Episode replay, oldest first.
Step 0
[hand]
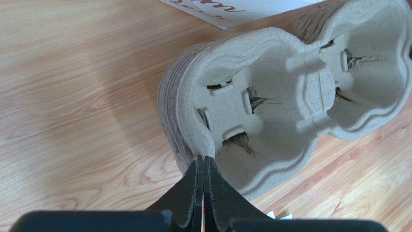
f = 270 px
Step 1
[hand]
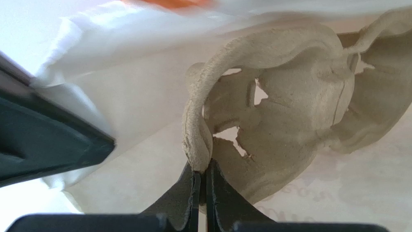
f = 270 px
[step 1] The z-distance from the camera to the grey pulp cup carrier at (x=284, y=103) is 16 cm.
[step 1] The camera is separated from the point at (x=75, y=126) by 11 cm.
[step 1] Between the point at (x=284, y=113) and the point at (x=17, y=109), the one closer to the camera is the point at (x=17, y=109).
